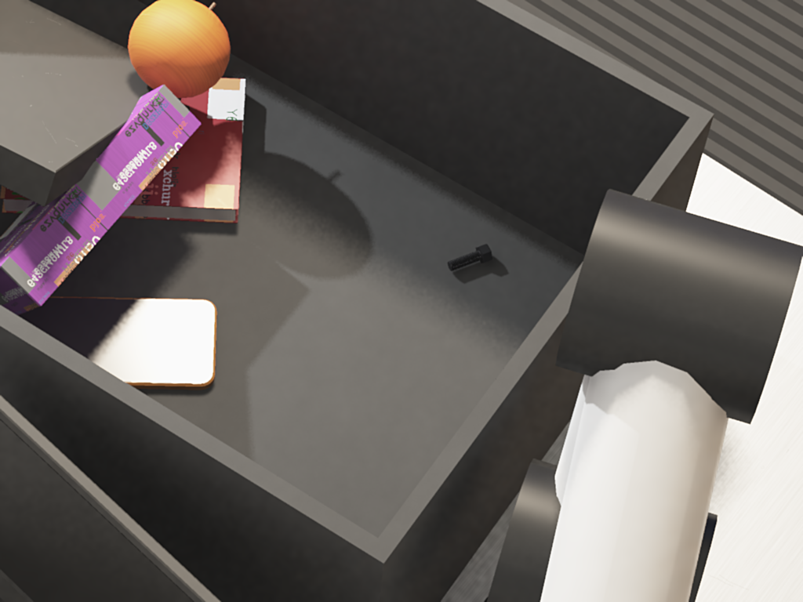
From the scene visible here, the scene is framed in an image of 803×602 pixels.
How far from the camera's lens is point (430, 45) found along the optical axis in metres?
1.78

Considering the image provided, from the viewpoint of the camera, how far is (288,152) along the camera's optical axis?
1900mm

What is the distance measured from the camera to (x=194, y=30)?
1.79 m

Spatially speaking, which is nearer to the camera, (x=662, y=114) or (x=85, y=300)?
(x=662, y=114)

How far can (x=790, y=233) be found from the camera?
1893 mm

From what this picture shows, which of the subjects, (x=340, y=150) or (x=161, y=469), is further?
(x=340, y=150)

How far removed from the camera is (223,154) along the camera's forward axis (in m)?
1.87

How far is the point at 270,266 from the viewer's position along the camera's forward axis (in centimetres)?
184.6

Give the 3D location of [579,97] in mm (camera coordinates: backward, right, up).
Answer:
(-1726, 122, 139)

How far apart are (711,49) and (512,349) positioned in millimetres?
1177

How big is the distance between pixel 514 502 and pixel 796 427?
0.21 m

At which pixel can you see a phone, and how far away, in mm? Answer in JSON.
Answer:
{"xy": [137, 337], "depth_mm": 1799}

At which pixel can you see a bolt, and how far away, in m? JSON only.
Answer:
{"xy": [471, 258], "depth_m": 1.850}

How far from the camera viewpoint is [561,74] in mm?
1718

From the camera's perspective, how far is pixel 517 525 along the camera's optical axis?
1504 millimetres

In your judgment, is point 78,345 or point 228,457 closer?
point 228,457

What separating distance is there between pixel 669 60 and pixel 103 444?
1444 mm

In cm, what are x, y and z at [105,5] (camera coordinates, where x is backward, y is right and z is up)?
(-196.2, -23.0, 23.0)

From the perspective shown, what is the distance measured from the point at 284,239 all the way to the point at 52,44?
0.726 feet
